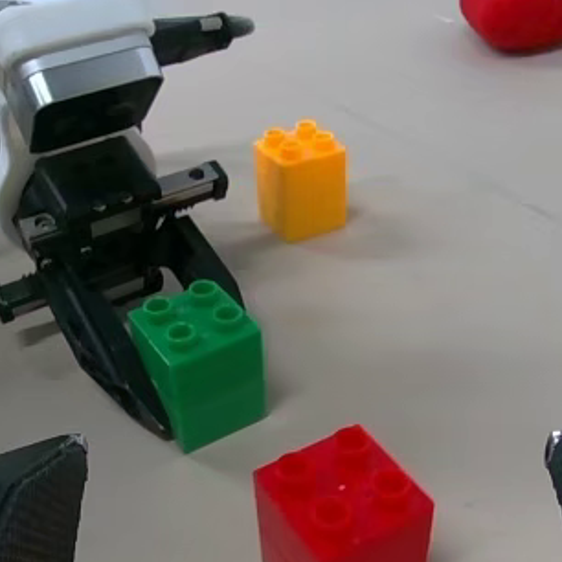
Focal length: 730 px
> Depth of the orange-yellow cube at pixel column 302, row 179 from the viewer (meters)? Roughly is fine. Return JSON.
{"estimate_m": 0.31}
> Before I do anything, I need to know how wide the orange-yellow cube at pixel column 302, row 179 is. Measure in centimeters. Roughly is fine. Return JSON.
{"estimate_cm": 4}
